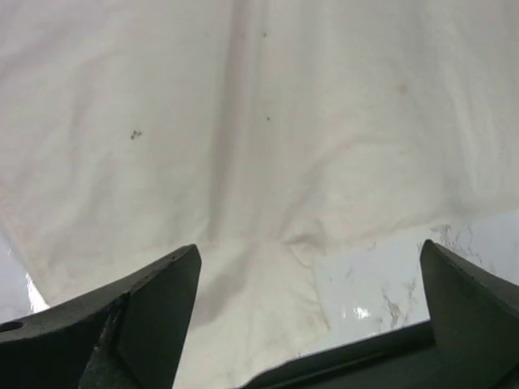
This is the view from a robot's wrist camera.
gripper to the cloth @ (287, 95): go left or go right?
left

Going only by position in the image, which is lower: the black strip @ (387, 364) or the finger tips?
the black strip @ (387, 364)

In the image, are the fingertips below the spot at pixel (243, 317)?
no

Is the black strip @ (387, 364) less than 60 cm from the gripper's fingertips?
yes

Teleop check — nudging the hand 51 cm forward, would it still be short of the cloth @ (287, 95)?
no

